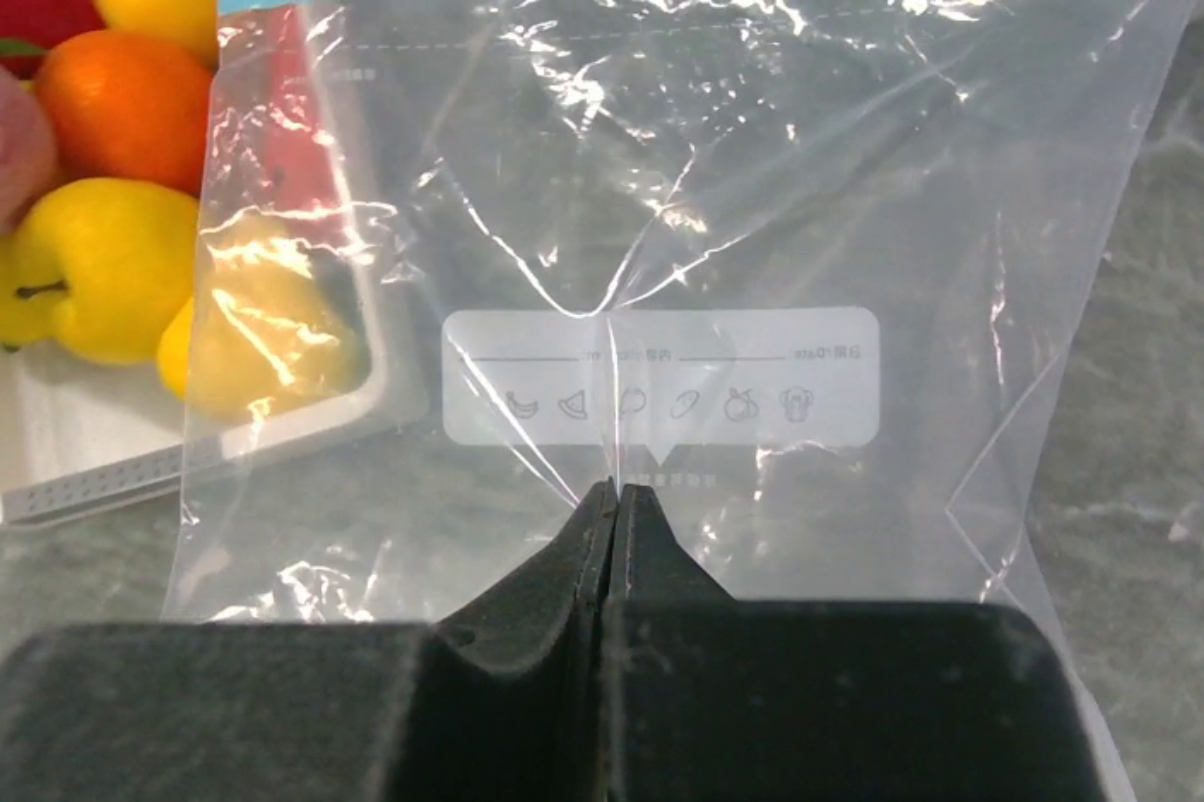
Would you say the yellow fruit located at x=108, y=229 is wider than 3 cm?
Yes

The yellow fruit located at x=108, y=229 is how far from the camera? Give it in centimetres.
28.8 cm

